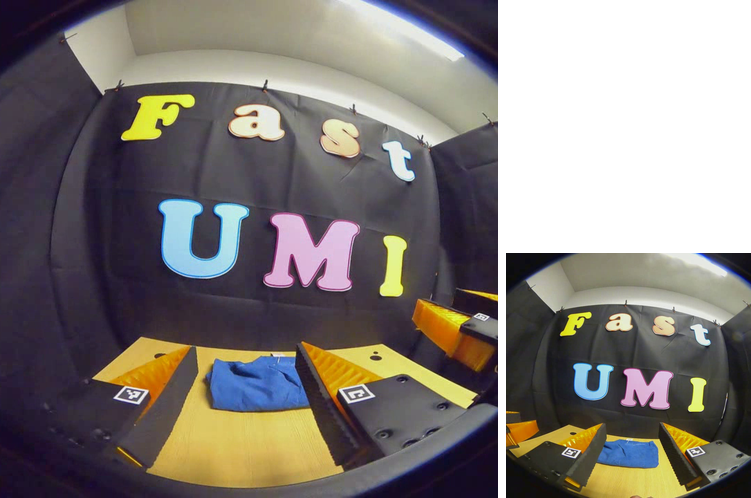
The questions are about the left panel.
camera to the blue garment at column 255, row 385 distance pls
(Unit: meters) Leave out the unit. 0.479
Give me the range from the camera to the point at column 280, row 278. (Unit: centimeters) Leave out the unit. 72.5
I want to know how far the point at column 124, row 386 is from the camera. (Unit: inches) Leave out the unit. 2.6
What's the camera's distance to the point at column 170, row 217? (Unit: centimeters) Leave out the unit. 73.0
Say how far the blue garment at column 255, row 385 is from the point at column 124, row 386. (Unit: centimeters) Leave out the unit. 54.0
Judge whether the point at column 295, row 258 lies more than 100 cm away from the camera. No.
